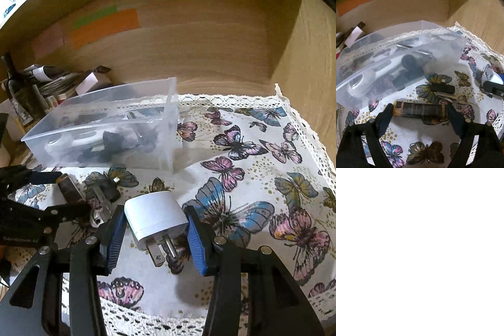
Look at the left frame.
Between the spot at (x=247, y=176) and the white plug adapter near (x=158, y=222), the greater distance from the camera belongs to the spot at (x=247, y=176).
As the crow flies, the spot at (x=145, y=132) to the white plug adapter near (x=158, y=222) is 4 inches.
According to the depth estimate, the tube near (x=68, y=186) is 7 inches from the camera.
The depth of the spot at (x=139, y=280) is 4 inches.
